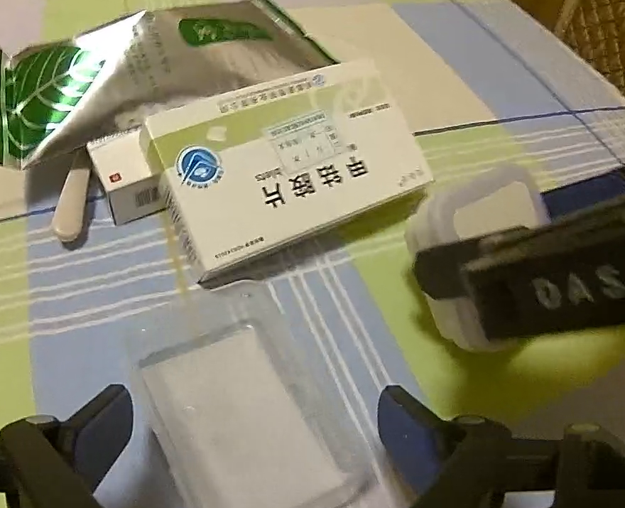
In this image, the depth of the spot at (123, 216) is roughly 24 centimeters.
In this image, the depth of the spot at (136, 353) is roughly 20 centimeters.
In this image, the depth of the spot at (144, 264) is roughly 23 centimeters.
In this image, the depth of the spot at (185, 379) is roughly 19 centimeters.
In this image, the depth of the spot at (287, 225) is roughly 22 centimeters.
